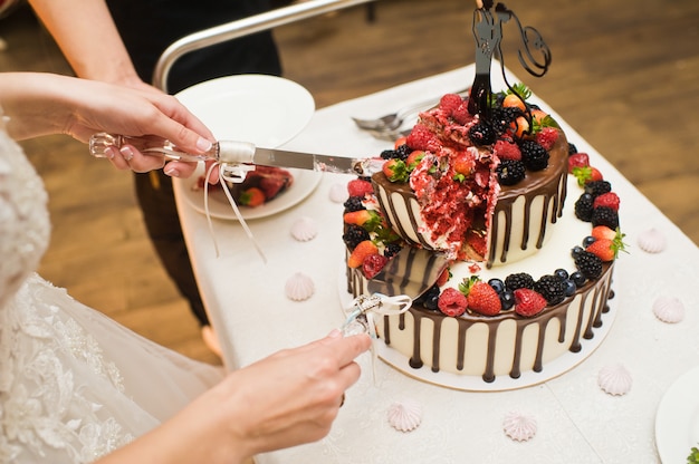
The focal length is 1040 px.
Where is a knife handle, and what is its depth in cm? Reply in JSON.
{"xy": [146, 147], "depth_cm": 110.0}
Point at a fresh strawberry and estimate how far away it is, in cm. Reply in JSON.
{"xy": [607, 245], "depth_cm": 105.0}
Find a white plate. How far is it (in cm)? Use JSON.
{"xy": [249, 213], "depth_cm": 128.6}
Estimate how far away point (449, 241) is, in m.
1.05
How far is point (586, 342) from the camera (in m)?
1.09
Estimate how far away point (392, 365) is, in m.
1.10
